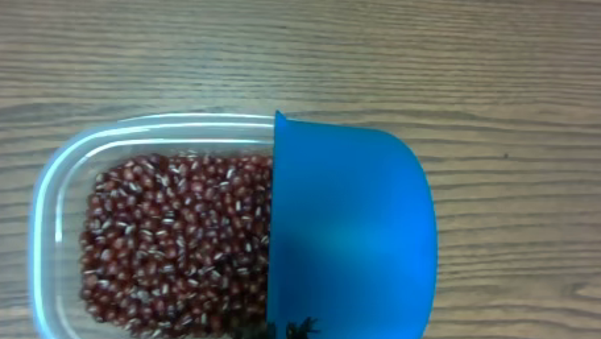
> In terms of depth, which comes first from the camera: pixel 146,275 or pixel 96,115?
pixel 146,275
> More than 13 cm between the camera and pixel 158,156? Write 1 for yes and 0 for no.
1
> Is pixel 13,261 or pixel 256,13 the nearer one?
pixel 13,261
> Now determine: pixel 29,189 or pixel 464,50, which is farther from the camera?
pixel 464,50
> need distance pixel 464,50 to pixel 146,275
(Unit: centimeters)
25.0
